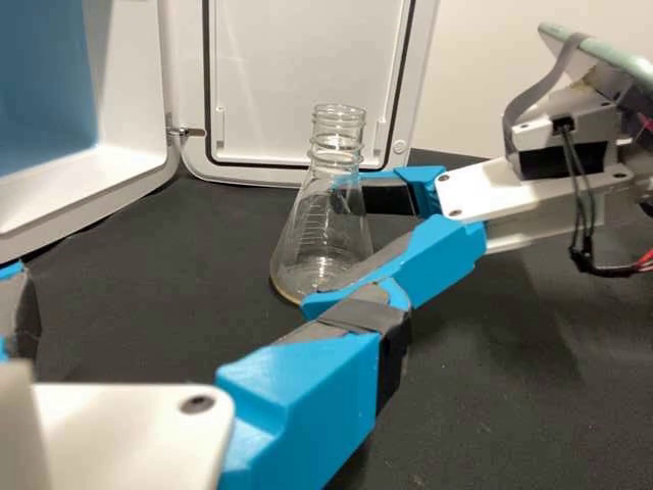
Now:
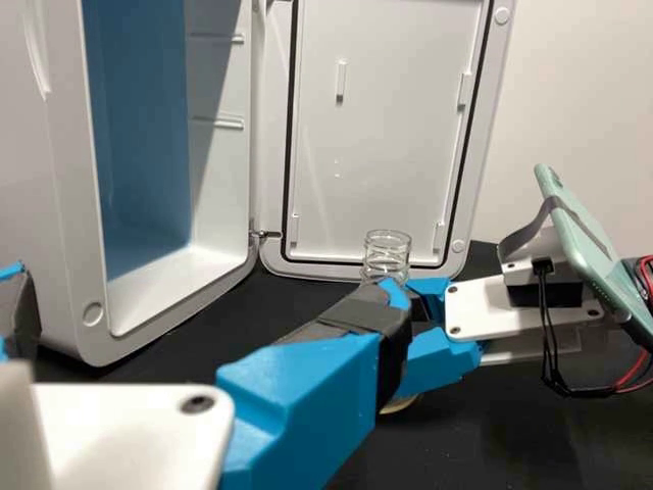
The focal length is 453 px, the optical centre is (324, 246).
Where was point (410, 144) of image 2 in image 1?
[348, 24]
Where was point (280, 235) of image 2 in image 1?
[203, 133]
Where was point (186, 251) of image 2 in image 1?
[93, 152]
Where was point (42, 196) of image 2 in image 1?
out of view
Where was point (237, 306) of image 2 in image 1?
[156, 210]
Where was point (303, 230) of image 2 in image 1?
[230, 127]
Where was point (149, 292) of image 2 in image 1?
[44, 191]
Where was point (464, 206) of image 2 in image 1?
[406, 101]
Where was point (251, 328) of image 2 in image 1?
[173, 231]
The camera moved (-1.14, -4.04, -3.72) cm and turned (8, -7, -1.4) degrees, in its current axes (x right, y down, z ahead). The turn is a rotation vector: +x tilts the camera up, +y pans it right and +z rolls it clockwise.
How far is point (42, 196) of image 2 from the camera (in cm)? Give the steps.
Same point in image 1: out of view, so can't triangulate
Depth ≈ 31.0 cm
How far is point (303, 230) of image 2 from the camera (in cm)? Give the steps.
Same point in image 1: (230, 127)
Lens distortion: small
Without the rotation = (230, 127) rotated by (-8, 7, 1.4) degrees = (290, 193)
Disparity in y = 193 − 230 = -37 px
Pixels from centre = 193 − 246 = -53 px
Depth = (focal length × move down − pixels from centre × move ahead) / disparity = (453 × (-4.04) − (-53) × (-3.72)) / (-37) = (-1830.12 − 197.16) / (-37) = -2027.28 / (-37) = 54.8 cm
